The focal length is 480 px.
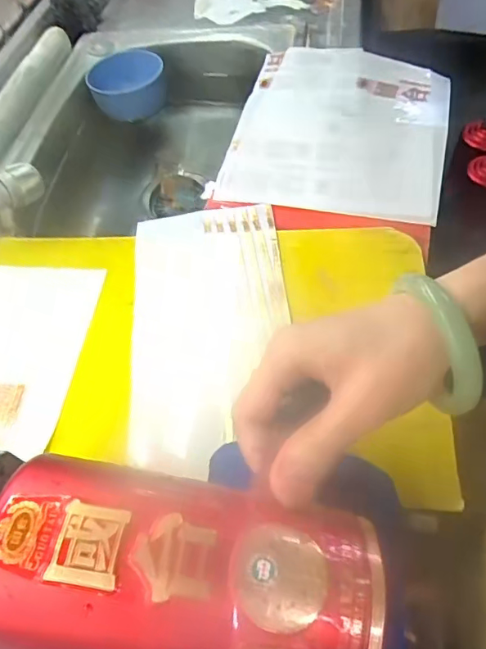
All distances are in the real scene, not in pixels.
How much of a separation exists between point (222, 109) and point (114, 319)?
0.458 meters

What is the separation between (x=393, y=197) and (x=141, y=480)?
363mm

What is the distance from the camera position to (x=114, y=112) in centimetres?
70.7

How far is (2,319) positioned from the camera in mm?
433

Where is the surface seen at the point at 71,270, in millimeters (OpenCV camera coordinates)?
(-160, -50, 446)

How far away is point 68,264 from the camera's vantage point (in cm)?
45.3

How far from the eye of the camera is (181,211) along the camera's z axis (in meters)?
0.680

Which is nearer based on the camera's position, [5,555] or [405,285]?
[5,555]

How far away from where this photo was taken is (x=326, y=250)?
421mm

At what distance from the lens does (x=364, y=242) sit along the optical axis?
426 mm

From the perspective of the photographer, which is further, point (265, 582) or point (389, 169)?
point (389, 169)

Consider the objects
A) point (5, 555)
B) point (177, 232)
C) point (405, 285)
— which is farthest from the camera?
point (177, 232)

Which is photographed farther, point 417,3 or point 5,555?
point 417,3

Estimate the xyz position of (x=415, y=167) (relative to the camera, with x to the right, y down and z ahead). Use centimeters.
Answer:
(17.6, -16.0, 48.9)

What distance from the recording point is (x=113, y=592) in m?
0.185

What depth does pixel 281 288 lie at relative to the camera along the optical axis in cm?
41.0

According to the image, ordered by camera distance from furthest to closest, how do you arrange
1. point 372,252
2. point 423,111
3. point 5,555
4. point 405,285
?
1. point 423,111
2. point 372,252
3. point 405,285
4. point 5,555

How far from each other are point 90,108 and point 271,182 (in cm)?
35.9

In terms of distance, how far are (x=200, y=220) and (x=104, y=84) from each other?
1.204 feet

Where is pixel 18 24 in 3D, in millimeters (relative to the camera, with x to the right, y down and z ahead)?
(-340, -453, 723)

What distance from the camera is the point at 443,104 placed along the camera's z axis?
0.554m

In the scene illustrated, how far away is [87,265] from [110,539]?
1.014 ft

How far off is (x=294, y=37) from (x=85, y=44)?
1.029ft
